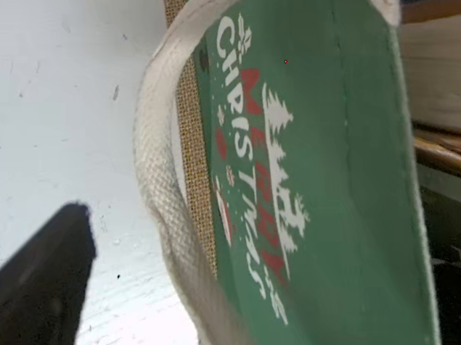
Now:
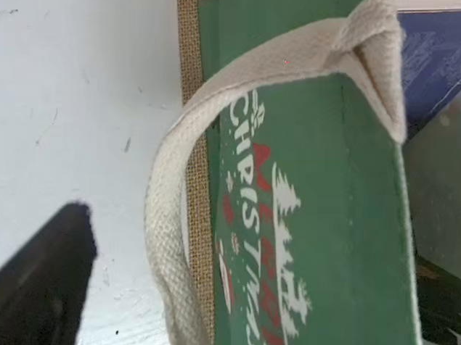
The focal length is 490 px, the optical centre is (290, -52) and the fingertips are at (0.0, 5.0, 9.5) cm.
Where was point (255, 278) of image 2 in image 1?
[251, 205]
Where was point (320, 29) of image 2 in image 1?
out of view
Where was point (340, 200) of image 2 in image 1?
[334, 103]
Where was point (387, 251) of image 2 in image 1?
[384, 142]
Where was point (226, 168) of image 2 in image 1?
[217, 103]
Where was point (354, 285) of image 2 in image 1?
[351, 185]
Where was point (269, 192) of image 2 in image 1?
[260, 115]
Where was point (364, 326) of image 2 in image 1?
[363, 225]
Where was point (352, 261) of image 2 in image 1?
[348, 162]
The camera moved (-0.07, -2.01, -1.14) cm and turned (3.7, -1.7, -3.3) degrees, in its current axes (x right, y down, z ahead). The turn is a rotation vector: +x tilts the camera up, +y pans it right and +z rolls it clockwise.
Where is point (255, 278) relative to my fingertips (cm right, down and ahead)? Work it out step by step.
Match in image 1: (251, 205)
Lens distortion: small, but non-square pixels can throw off triangulation
Depth ≈ 20.1 cm
Right of the camera ≈ -1.5 cm
Down from the camera ≈ 12.7 cm
From the fingertips = (right, down, depth) - fingertips = (-1.5, 12.7, 20.1) - (0.0, 5.0, 9.5) = (-1.5, 7.7, 10.6) cm
Between the fingers? no
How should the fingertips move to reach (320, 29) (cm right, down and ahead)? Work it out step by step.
Match in image 1: out of view, so can't triangulate
Depth ≈ 14.5 cm
Right of the camera = (x - centre x) · depth / focal length = (320 - 290) · 14.5 / 490 = 0.9 cm
Down from the camera = (y - centre y) · depth / focal length = (29 - (-52)) · 14.5 / 490 = 2.4 cm
From the fingertips = (right, down, depth) - fingertips = (0.9, 2.4, 14.5) - (0.0, 5.0, 9.5) = (0.9, -2.6, 5.0) cm
Between the fingers? no
